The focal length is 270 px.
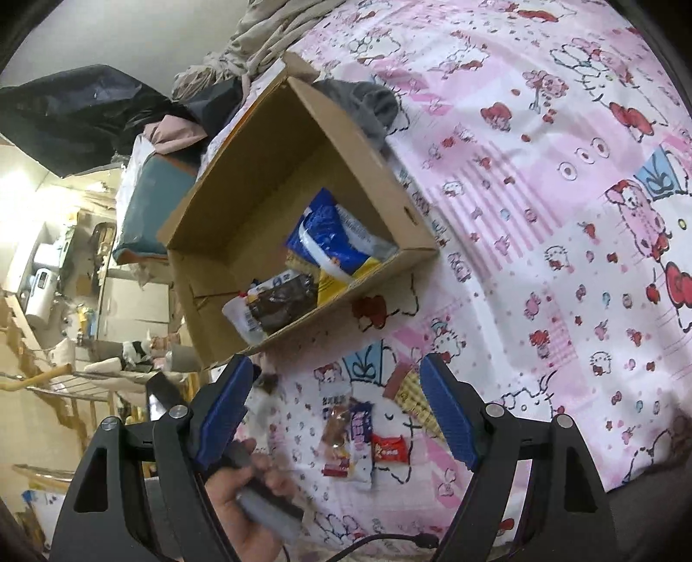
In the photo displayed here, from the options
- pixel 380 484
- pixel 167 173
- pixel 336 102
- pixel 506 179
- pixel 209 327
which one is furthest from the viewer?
pixel 167 173

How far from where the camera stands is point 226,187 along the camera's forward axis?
274 millimetres

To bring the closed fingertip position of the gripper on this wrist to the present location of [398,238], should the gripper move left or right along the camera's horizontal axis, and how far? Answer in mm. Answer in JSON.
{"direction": "right", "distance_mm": 33}

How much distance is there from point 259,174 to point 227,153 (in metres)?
0.056

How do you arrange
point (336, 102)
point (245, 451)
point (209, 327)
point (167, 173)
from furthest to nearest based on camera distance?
point (167, 173), point (209, 327), point (336, 102), point (245, 451)

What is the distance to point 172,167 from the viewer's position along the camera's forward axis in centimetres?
75.4

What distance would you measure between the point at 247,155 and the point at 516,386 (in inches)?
12.55

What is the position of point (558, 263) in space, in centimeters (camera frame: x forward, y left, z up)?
(13.5, -15.3, 1.7)

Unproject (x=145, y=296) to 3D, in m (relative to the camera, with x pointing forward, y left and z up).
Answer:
(2.309, 2.005, -0.098)

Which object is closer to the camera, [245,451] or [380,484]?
[380,484]

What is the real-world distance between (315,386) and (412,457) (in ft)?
0.450

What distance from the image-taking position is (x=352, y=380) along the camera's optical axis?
0.258 m

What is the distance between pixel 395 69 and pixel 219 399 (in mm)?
386

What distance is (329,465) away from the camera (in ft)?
0.752

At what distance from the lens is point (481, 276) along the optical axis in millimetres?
184

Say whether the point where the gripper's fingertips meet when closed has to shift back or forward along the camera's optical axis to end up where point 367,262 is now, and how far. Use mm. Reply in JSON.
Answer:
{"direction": "forward", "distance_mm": 86}

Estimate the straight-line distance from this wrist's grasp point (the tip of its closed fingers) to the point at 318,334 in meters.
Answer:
0.173

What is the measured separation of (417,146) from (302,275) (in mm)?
184

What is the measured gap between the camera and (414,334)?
0.221m

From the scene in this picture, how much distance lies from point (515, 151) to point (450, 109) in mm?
85

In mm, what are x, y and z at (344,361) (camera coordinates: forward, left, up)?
(269, -10, -76)

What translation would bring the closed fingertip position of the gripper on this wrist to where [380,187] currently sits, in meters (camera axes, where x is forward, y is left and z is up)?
(0.036, -0.029, 0.102)

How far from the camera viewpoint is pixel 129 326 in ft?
6.599

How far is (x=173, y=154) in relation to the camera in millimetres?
779

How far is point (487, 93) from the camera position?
17.4 cm

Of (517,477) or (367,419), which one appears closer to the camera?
(517,477)

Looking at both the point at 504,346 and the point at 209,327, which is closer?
the point at 504,346
